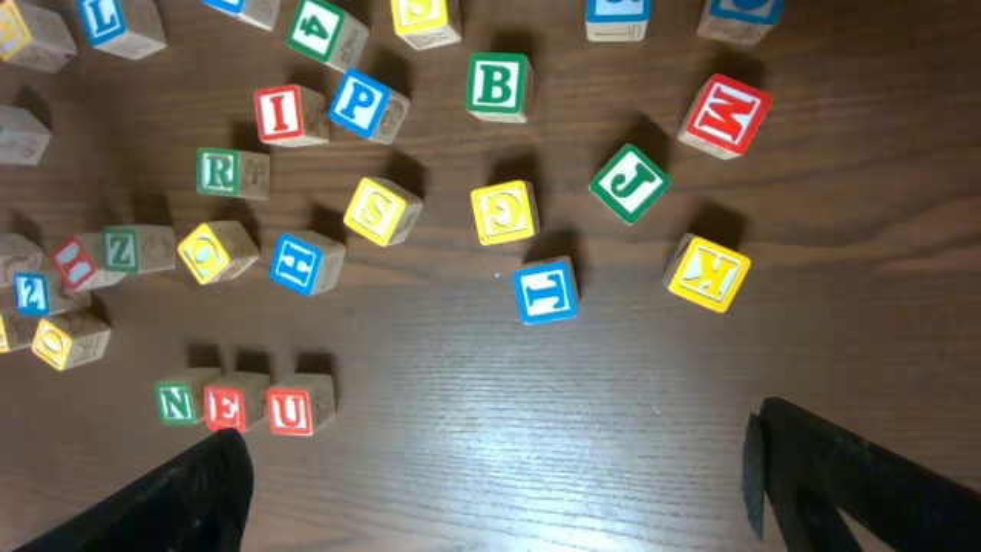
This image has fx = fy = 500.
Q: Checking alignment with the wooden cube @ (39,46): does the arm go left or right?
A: left
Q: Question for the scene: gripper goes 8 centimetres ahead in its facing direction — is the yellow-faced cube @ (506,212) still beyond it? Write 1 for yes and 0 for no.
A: 1
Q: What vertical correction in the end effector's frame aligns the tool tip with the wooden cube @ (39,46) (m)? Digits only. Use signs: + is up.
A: +0.072
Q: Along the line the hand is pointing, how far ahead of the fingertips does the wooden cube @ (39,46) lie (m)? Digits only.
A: 0.286
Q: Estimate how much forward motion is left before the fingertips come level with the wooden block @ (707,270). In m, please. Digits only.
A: 0.153
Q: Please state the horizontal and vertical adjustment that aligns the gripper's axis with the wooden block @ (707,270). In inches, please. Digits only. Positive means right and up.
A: [+4.3, -1.2]
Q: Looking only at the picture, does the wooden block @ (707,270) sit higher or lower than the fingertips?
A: higher
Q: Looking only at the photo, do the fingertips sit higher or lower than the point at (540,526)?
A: higher
